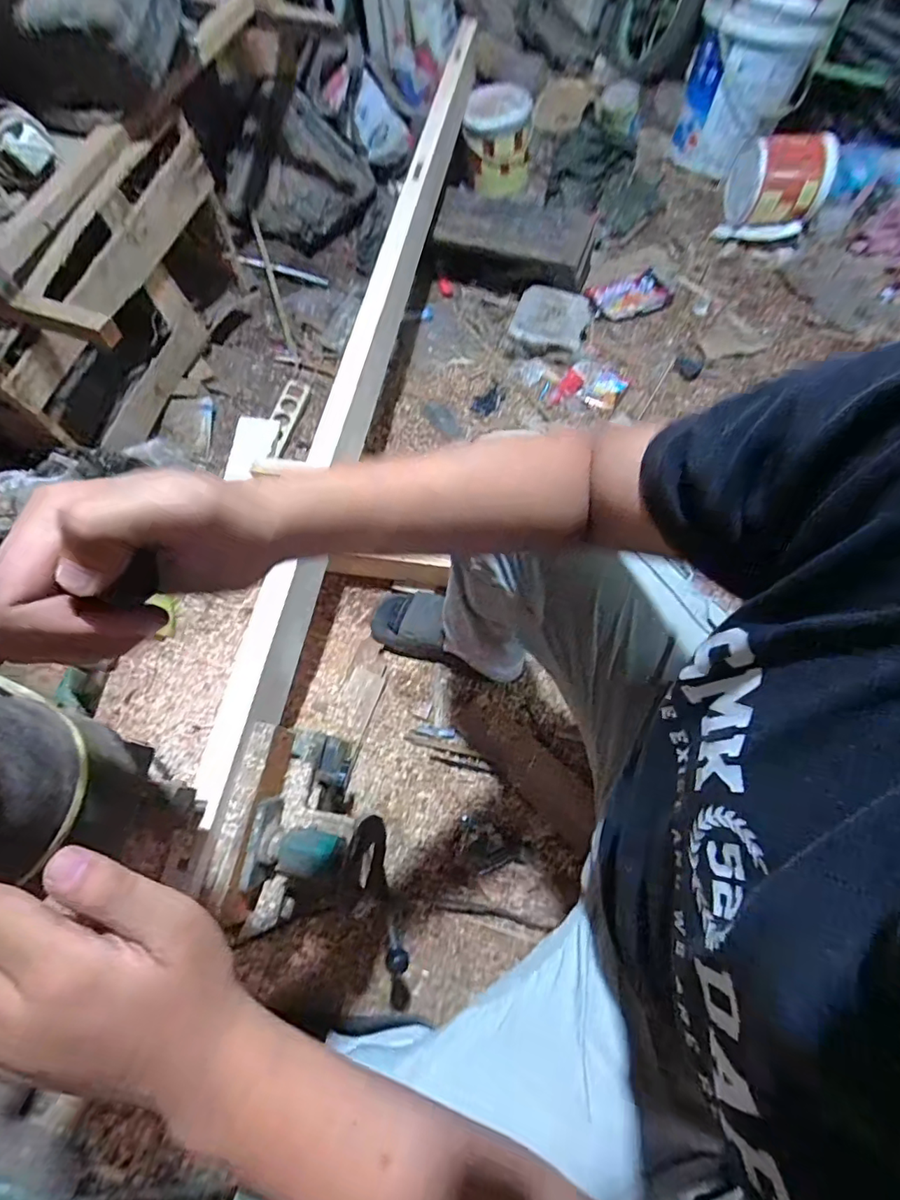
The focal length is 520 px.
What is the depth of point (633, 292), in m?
1.324
